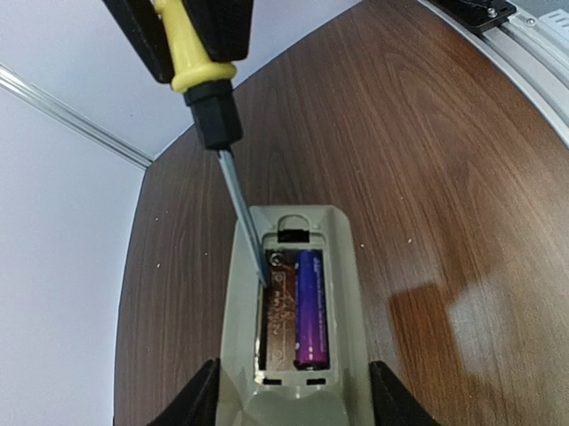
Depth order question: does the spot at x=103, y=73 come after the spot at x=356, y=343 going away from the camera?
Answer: Yes
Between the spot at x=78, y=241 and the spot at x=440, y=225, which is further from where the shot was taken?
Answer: The spot at x=78, y=241 is deeper.
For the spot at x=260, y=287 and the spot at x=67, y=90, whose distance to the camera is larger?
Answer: Probably the spot at x=67, y=90.
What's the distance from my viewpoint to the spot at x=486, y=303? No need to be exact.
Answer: About 7 inches.
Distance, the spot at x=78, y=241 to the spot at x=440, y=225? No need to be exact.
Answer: ~26 inches
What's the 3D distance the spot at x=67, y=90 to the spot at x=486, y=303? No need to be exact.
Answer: 34 inches or so.
